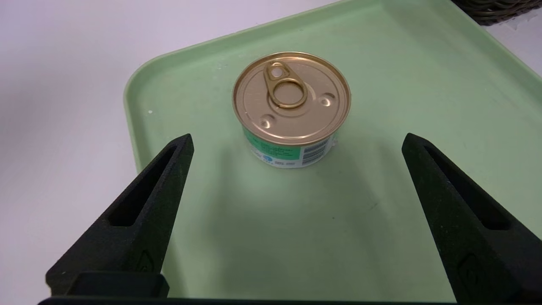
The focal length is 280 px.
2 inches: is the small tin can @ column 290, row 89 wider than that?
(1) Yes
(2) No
(1) Yes
